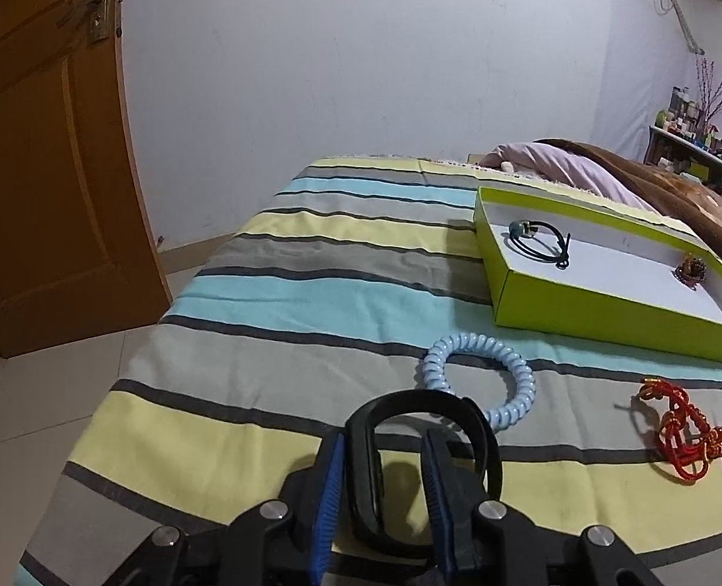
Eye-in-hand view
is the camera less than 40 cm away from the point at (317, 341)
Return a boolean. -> True
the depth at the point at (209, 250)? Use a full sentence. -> The distance between the lens and the point at (209, 250) is 123 cm.
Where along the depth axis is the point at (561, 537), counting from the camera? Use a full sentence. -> In camera coordinates, the point at (561, 537) has a depth of 6 cm.
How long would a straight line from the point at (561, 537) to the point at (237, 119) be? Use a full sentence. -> The distance from the point at (561, 537) to the point at (237, 119) is 127 cm.
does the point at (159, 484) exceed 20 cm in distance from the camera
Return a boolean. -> False
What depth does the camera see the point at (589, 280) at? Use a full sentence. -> From the lens, the point at (589, 280) is about 23 cm away.
